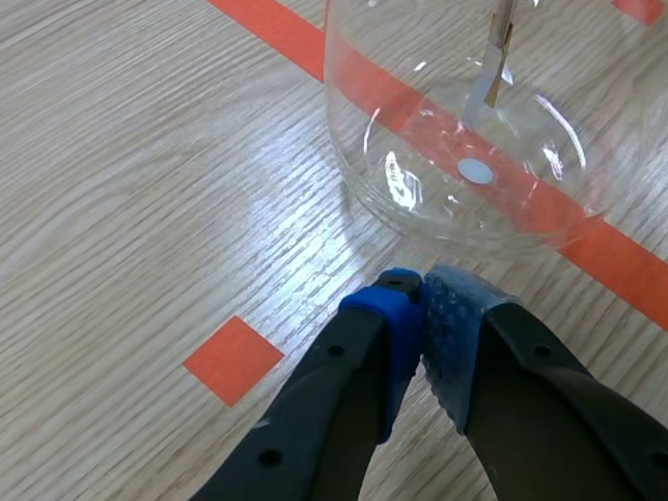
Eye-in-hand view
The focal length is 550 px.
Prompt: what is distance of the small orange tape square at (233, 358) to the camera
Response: about 154 millimeters

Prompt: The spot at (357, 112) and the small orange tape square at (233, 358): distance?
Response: about 98 millimeters

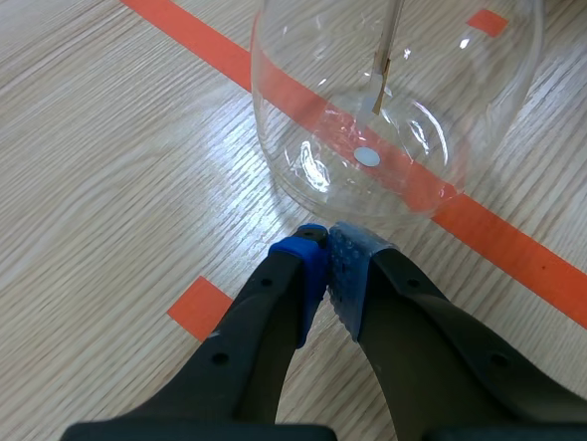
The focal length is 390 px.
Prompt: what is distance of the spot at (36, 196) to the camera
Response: about 181 millimeters

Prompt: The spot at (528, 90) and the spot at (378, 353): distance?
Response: about 166 millimeters

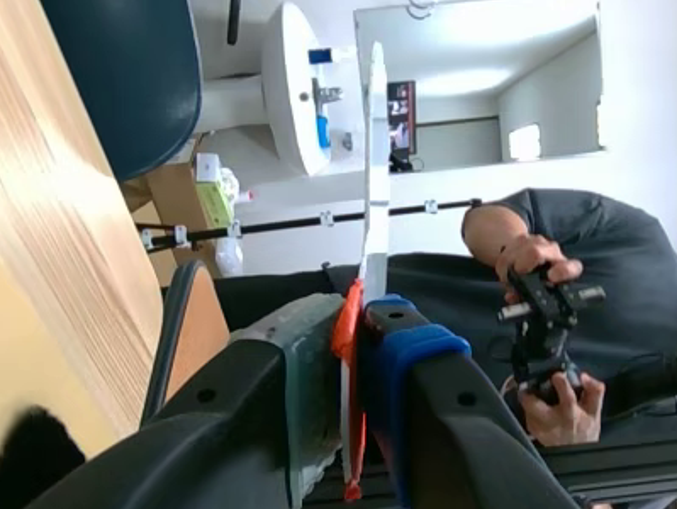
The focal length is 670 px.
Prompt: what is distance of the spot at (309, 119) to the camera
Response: about 2445 millimeters

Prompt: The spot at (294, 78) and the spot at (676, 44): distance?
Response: about 1424 millimeters

